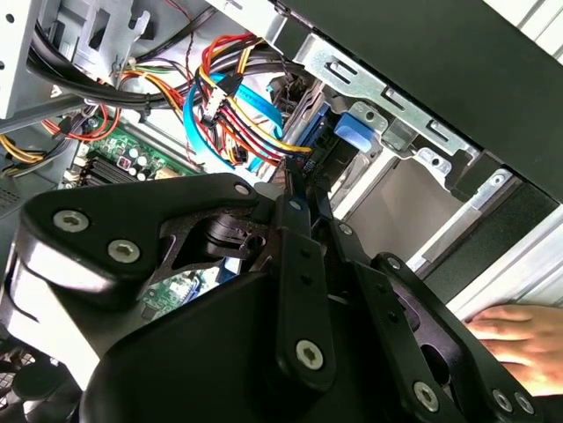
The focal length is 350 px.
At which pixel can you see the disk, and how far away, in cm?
(357, 127), 14.8 cm

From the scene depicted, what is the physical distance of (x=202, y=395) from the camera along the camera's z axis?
5.7 cm

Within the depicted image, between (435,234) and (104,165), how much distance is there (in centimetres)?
28.4

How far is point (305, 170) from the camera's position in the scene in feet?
0.519

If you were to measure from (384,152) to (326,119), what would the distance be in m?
0.030

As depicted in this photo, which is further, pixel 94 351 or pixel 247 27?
pixel 247 27

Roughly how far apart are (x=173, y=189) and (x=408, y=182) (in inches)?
7.94

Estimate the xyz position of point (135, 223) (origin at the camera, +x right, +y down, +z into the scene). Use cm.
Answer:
(-3.2, 0.3, 7.7)

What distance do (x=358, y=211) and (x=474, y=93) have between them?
8.10 inches

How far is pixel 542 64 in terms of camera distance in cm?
11.9

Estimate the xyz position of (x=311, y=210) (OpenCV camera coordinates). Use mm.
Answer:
(12, 0, 136)

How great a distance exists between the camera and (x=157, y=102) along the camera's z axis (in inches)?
9.86

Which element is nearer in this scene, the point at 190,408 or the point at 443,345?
the point at 190,408

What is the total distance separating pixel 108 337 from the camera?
0.211 feet

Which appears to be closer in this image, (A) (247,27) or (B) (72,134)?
(A) (247,27)

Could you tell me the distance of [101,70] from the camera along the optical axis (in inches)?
9.53

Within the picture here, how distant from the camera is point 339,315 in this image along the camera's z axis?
8.7 cm

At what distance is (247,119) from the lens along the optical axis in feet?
0.482
